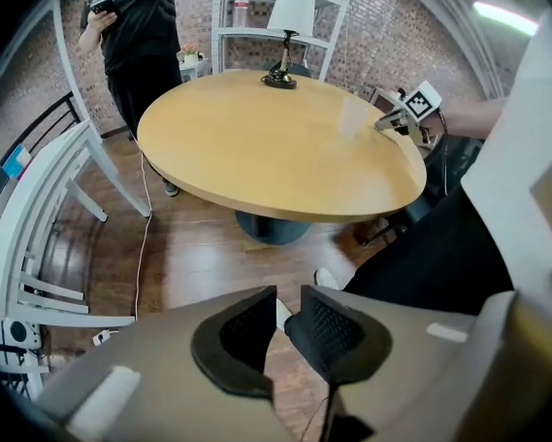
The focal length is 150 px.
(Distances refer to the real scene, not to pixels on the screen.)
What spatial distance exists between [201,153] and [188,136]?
6.9 centimetres

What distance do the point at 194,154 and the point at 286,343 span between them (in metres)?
0.99

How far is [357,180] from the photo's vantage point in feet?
0.74

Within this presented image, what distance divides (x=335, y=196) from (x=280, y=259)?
0.80m

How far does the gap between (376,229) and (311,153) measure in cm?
120.0

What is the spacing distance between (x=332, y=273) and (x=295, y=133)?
912 millimetres

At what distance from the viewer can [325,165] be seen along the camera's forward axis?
9.12 inches

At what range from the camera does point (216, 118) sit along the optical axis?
276 millimetres

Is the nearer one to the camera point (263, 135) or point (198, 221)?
point (263, 135)

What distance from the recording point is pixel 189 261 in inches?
34.66

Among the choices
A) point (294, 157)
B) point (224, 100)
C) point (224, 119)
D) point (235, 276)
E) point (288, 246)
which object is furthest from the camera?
point (288, 246)

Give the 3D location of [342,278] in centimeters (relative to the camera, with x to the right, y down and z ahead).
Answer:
(45.6, 40.0, 91.0)

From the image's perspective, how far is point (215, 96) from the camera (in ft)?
1.13

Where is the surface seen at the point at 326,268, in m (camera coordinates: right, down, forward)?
(0.340, 0.327, 0.934)

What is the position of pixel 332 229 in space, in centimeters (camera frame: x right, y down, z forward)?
(43.2, 6.9, 107.3)

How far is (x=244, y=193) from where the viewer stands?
0.18m

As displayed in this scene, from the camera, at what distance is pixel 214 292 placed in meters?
0.81

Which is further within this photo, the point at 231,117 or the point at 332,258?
the point at 332,258

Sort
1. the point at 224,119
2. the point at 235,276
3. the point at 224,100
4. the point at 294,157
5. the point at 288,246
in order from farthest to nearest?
the point at 288,246 > the point at 235,276 > the point at 224,100 > the point at 224,119 > the point at 294,157

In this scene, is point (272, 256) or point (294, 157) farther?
point (272, 256)

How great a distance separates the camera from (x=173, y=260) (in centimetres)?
86.9

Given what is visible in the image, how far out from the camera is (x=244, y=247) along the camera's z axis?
962 mm

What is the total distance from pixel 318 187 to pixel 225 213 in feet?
3.17
